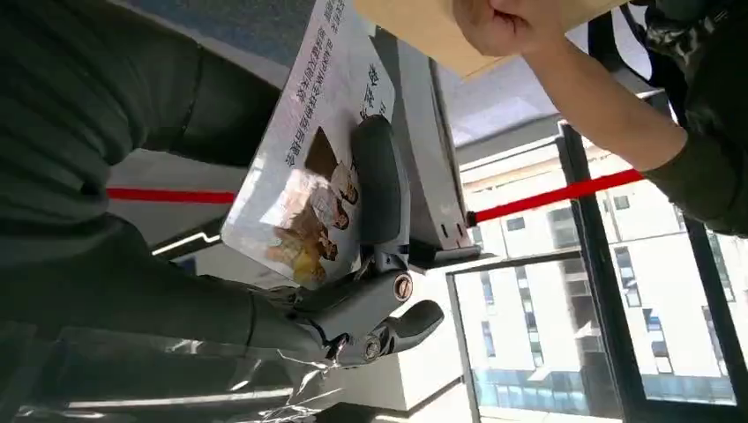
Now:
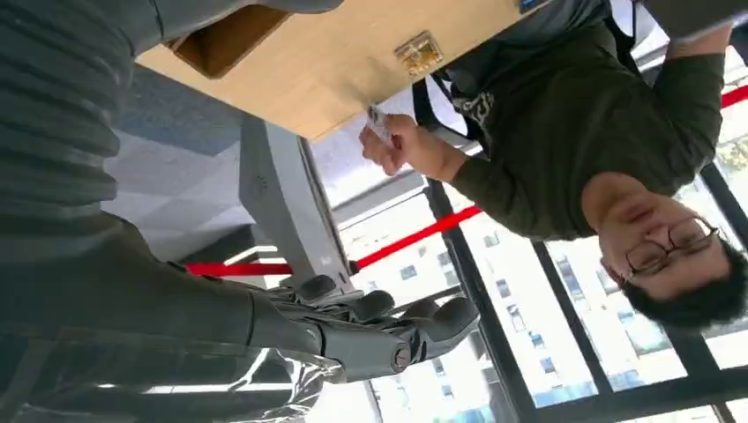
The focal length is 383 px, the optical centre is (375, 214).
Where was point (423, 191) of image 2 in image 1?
[556, 141]
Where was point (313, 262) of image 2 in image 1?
[432, 208]
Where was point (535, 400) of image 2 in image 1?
[645, 388]
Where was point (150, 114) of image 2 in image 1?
[285, 38]
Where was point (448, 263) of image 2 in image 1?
[566, 222]
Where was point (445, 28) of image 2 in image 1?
out of view
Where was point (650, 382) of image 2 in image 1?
out of view
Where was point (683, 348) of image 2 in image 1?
out of view
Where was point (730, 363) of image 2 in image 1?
out of view
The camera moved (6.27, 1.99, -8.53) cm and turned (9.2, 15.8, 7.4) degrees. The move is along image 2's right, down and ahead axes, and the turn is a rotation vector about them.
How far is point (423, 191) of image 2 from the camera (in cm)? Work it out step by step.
Same point in image 1: (556, 141)
Lens distortion: small
Without the rotation = (556, 141) rotated by (-9.2, -15.8, -7.4) degrees = (431, 193)
Shift in x = 431 - 423 = 8 px, too small to triangulate
Depth ≈ 357.6 cm
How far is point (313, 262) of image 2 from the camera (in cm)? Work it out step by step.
Same point in image 1: (432, 208)
Lens distortion: small
Without the rotation = (432, 208) rotated by (-9.2, -15.8, -7.4) degrees = (329, 270)
Shift in x = 329 - 313 = 16 px
Pixels from centre = 329 - 375 = -46 px
Depth = (focal length · move right - pixels from centre · move ahead) / shift = (383 · 6.27 - (-46) · (-8.53)) / 16 = (2401.41 - 392.38) / 16 = 2009.03 / 16 = 125.6 cm
